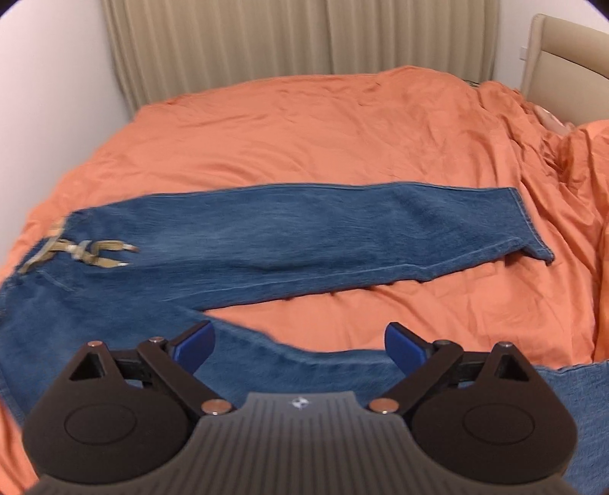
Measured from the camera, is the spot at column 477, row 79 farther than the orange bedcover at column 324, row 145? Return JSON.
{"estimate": true}
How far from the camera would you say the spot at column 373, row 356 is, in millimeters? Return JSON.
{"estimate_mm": 225}
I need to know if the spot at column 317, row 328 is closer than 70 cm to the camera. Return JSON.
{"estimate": true}
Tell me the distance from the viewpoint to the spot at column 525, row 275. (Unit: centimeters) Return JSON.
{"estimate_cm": 29.4}
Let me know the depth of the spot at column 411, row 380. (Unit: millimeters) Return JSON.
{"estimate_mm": 69}
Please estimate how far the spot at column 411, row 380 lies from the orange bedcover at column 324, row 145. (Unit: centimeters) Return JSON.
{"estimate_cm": 59.1}
